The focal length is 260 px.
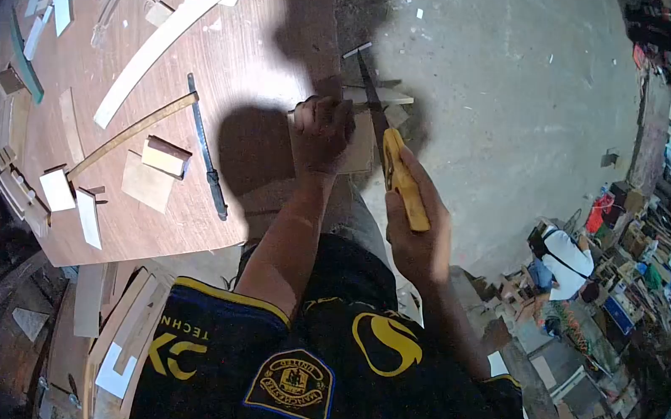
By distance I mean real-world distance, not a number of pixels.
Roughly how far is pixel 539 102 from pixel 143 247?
87.58 inches

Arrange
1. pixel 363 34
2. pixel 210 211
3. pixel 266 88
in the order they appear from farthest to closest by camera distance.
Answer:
pixel 363 34
pixel 210 211
pixel 266 88

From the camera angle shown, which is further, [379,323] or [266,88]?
[266,88]

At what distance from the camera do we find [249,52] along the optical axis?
37.1 cm

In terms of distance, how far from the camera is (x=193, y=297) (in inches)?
8.40

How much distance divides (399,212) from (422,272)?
0.07 m

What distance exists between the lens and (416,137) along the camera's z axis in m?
1.29

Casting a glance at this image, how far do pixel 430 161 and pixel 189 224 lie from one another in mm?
1260

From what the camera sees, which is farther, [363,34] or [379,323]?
[363,34]

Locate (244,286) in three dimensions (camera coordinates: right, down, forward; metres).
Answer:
(-0.103, 0.086, 0.270)

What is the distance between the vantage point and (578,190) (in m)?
1.86

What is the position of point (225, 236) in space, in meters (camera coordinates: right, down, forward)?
(-0.256, 0.062, 0.564)

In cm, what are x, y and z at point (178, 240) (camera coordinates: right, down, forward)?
(-39.1, 7.7, 55.6)

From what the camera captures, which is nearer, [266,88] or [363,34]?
[266,88]

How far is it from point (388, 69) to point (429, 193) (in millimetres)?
1035

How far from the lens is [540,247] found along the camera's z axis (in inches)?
70.90

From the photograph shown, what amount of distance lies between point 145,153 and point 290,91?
12.42 inches

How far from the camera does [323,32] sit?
368mm

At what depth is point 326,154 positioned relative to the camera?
422 mm

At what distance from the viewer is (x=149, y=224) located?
1.722 ft

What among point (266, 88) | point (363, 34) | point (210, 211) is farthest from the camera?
point (363, 34)

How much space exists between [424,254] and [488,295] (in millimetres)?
2733

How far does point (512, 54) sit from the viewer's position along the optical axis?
41.49 inches
